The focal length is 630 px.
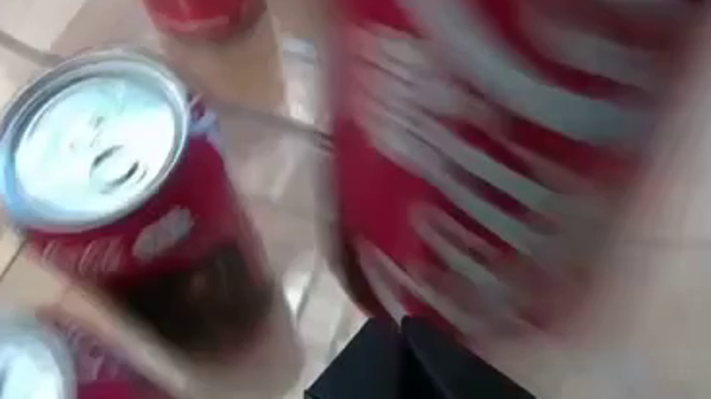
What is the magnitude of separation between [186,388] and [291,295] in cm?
6.0

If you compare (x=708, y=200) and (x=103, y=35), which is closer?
(x=708, y=200)

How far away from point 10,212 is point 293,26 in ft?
0.745

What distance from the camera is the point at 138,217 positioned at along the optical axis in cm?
15.5

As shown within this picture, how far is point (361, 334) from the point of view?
9.5 cm

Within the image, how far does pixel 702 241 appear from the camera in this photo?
0.284 metres

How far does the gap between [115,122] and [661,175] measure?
0.247m

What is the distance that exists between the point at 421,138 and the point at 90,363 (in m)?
0.092

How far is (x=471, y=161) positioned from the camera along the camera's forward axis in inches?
5.10

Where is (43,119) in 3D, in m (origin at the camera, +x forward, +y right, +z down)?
(0.169, -0.086, -0.022)

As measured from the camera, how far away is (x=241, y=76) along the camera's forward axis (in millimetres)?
335

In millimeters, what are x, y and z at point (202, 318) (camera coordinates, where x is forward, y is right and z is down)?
(212, -53, 41)

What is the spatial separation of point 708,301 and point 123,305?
9.26 inches

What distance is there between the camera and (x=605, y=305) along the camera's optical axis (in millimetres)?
270

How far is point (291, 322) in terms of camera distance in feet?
0.881

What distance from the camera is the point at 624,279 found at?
275mm

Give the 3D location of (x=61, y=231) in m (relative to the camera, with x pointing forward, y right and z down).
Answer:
(0.151, -0.073, 0.008)

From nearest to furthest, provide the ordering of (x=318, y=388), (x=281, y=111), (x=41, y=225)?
(x=318, y=388) < (x=41, y=225) < (x=281, y=111)

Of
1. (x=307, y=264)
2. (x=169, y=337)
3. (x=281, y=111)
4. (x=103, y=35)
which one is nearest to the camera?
(x=169, y=337)

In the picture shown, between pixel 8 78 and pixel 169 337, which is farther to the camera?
pixel 8 78

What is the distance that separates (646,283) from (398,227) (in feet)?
0.566

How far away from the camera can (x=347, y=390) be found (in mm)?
75

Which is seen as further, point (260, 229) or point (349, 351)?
point (260, 229)
